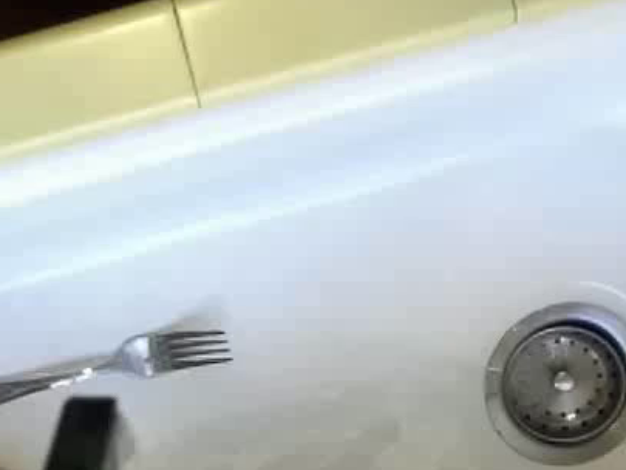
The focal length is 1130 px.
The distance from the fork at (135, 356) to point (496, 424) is 24 cm.
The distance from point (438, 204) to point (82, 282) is 23 cm.
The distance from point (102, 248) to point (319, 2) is 22 cm.
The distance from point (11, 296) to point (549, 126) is 35 cm.
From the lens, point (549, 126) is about 71 cm away.
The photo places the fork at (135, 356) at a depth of 71 cm.
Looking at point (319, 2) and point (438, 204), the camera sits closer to point (319, 2).
